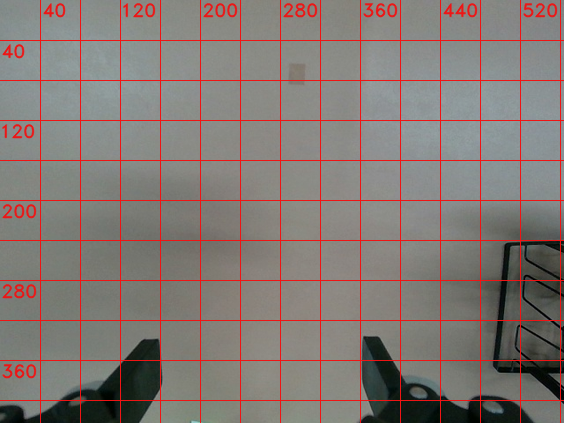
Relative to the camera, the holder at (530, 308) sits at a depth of 21.9 inches.
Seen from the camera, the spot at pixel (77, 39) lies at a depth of 20.0 inches.
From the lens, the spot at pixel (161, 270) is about 22.8 inches away.
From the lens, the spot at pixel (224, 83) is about 20.0 inches away.
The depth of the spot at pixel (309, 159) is 20.7 inches.
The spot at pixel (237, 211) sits 21.6 inches from the camera.
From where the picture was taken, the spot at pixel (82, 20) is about 19.8 inches away.
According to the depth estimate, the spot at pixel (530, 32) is 18.6 inches from the camera.
